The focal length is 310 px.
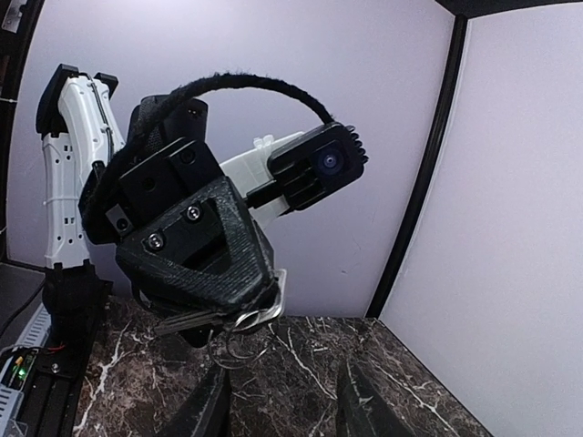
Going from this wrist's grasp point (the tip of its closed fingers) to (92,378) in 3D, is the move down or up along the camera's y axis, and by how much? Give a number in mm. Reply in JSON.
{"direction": "down", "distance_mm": 186}

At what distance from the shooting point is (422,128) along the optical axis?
77.4cm

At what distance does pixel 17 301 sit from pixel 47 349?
0.525ft

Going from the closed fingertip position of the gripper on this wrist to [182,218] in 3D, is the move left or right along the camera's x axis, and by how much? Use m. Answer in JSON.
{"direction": "left", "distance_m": 0.044}

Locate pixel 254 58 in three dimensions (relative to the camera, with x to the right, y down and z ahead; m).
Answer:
(-0.058, -0.332, 0.587)

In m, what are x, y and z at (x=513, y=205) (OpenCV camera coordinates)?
(0.495, -0.030, 0.545)

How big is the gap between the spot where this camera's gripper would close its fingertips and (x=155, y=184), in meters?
0.104

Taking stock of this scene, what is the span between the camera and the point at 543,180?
480 mm

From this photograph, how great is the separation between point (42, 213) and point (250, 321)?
68.2cm

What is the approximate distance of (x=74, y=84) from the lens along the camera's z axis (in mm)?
301

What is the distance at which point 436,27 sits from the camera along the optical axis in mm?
694

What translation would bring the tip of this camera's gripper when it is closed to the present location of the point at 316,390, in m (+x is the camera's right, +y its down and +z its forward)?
(0.060, 0.254, 0.408)

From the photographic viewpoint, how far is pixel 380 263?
0.866 m

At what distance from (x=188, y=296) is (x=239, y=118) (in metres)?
0.573

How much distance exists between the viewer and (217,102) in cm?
59.3

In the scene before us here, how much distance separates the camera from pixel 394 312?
82.6 cm

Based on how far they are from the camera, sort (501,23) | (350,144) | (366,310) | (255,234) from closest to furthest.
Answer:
(255,234) → (350,144) → (501,23) → (366,310)

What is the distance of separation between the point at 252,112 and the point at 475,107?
1.855 ft

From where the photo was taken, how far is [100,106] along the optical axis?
1.029 feet

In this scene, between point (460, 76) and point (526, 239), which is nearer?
point (526, 239)

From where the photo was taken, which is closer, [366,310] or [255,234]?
[255,234]

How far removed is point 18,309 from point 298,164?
1.904 ft

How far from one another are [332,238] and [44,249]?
27.51 inches

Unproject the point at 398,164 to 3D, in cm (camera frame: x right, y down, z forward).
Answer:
(30.8, -14.6, 78.4)

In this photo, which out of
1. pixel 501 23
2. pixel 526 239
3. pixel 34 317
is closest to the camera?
pixel 34 317

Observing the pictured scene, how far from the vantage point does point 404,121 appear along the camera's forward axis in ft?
2.460

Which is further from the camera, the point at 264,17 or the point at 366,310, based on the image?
the point at 366,310
